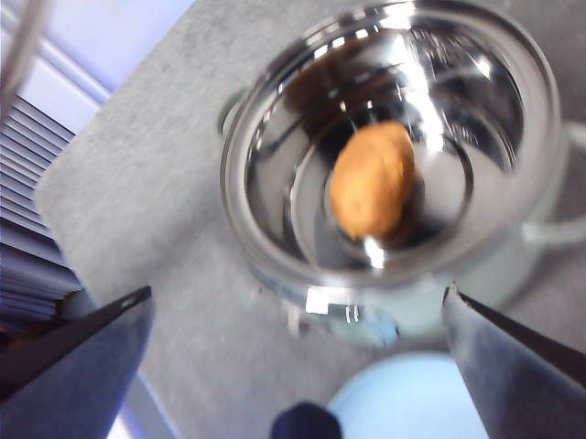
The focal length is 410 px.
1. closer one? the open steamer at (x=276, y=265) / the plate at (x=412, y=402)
The open steamer
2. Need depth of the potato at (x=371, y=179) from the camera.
0.304 meters
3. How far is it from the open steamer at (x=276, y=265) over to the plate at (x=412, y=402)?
0.158 meters
